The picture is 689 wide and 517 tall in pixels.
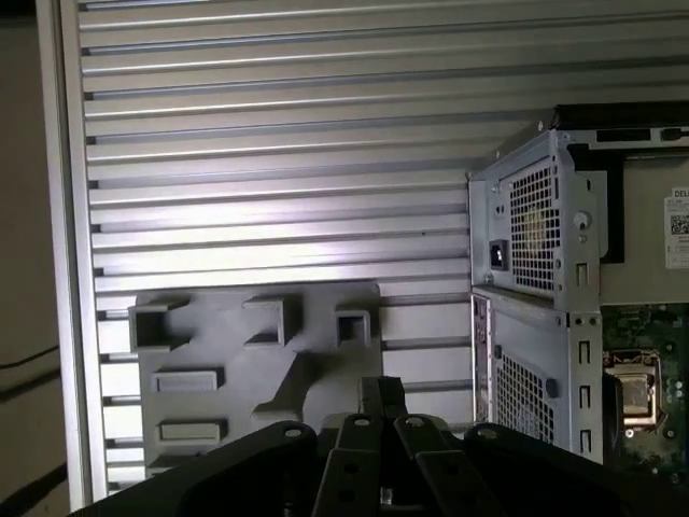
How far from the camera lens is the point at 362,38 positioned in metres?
0.373

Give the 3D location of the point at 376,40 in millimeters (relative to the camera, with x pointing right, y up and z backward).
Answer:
(27, 196, -373)

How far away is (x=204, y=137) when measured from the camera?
0.381 metres

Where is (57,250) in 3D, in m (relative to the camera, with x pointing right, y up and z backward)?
(-0.264, 0.012, -0.386)

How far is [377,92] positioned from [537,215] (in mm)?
187

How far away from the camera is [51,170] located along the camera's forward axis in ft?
1.262

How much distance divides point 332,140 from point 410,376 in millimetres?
222

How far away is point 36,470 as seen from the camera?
3.953 ft

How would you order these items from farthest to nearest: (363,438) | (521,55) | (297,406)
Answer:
(521,55), (297,406), (363,438)

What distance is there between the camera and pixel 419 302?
1.247 ft

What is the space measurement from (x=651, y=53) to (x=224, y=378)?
46.9cm

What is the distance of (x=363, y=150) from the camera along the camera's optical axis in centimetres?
37.7

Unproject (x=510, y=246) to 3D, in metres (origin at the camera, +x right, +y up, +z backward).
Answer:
(0.122, 0.012, -0.313)

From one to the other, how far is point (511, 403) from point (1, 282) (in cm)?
142.6

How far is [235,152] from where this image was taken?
0.380m

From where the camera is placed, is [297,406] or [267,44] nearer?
[297,406]

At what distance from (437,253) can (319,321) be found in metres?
0.121

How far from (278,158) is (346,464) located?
0.323 meters

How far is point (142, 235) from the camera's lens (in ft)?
1.263

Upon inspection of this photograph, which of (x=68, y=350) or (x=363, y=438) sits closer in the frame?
(x=363, y=438)

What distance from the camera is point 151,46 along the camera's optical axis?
0.381 metres

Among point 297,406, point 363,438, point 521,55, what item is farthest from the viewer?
point 521,55

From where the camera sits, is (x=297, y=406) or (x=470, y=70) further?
(x=470, y=70)
